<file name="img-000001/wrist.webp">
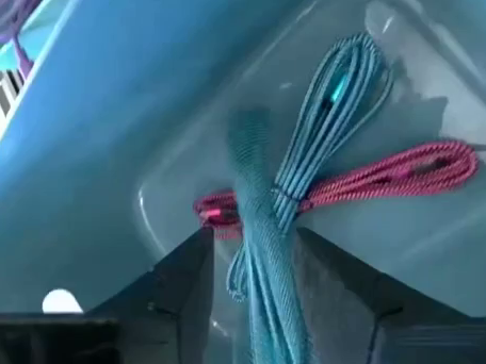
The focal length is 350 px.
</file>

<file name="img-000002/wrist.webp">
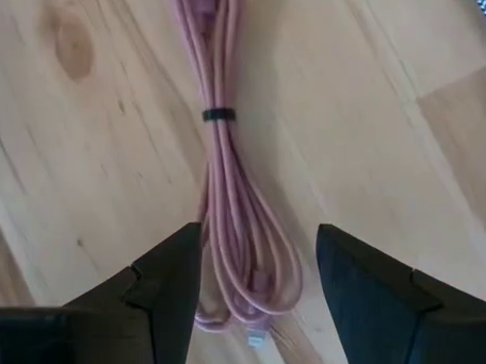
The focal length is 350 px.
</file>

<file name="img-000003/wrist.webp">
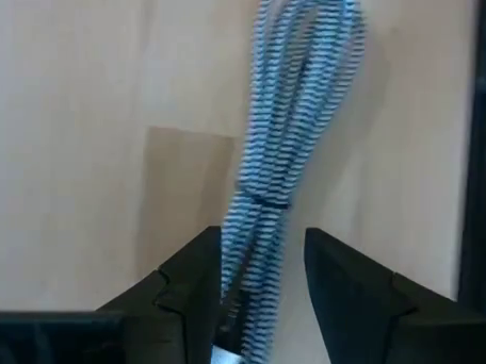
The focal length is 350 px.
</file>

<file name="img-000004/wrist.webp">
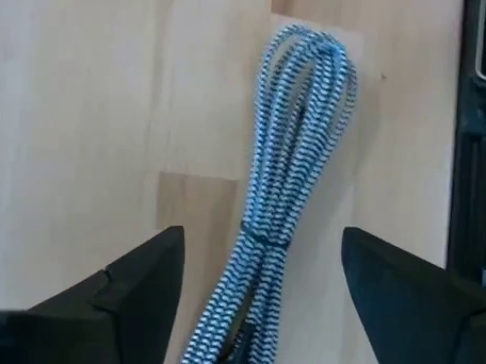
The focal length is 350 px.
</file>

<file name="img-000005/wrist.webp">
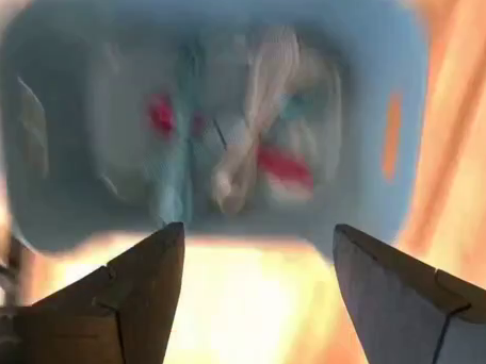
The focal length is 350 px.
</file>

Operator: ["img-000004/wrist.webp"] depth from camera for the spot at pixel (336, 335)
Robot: From the lens, the spot at pixel (336, 335) is about 5.8 inches away.
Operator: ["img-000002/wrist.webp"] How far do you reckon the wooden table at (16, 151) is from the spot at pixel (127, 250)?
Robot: The wooden table at (16, 151) and the spot at pixel (127, 250) are 2.6 inches apart.
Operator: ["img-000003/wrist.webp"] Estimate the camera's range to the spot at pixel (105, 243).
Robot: The range from the camera to the spot at pixel (105, 243) is 4.4 inches.
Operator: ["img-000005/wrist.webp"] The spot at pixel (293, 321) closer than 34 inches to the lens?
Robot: yes
